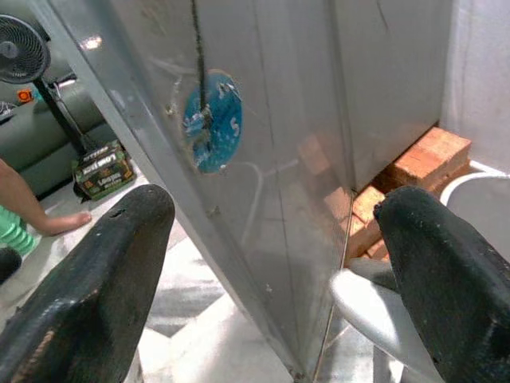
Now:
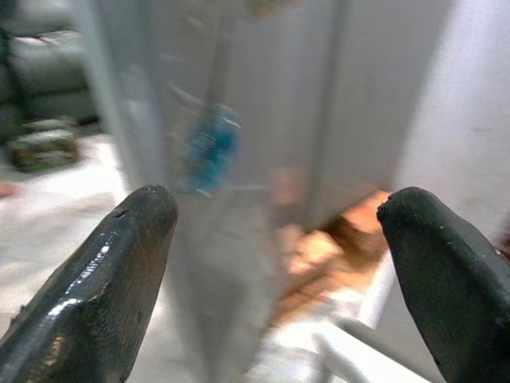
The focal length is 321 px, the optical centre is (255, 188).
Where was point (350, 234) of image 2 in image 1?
[407, 182]
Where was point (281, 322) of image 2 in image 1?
hidden
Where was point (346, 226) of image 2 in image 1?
[402, 175]
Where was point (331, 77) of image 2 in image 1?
[334, 20]
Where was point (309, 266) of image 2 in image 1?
[369, 225]
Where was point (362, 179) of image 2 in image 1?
[406, 120]
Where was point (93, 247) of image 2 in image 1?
on the gripper
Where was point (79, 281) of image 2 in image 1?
on the gripper
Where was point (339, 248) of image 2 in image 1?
hidden
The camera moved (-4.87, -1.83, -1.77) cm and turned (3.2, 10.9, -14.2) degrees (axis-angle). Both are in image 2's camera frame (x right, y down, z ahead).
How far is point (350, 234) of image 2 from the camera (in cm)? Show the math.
Match in image 1: (407, 182)
Lens distortion: small
Without the rotation = (407, 182) rotated by (-3.2, -10.9, 14.2) degrees = (334, 228)
Parallax in x = 334 − 350 = -16 px
Pixels from centre = 334 − 255 = 79 px
Depth = (focal length × move right − pixels from centre × move ahead) ÷ parallax = (321 × (-4.87) − 79 × (-1.77)) ÷ (-16) = (-1563.27 − (-139.83)) ÷ (-16) = -1423.44 ÷ (-16) = 89.0 cm
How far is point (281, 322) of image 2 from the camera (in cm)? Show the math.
Match in image 1: hidden, so can't triangulate
Depth ≈ 84.5 cm
